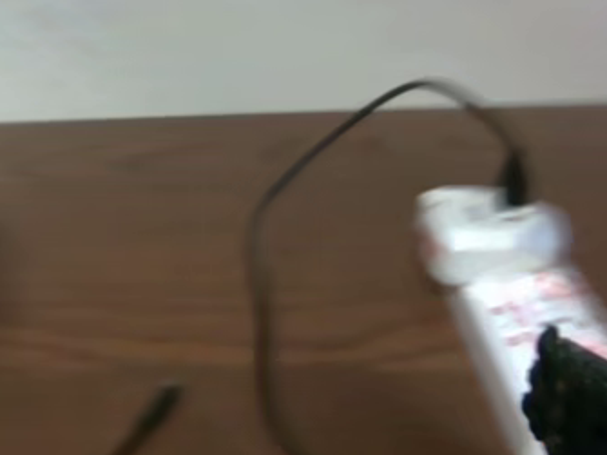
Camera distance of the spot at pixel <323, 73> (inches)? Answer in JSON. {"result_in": 22.9}
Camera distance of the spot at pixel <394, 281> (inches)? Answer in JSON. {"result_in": 15.2}
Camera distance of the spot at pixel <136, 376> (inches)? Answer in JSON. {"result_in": 12.4}
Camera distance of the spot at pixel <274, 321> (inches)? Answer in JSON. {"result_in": 13.9}
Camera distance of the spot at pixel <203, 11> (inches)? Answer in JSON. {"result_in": 21.4}
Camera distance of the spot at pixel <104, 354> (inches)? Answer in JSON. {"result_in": 12.8}
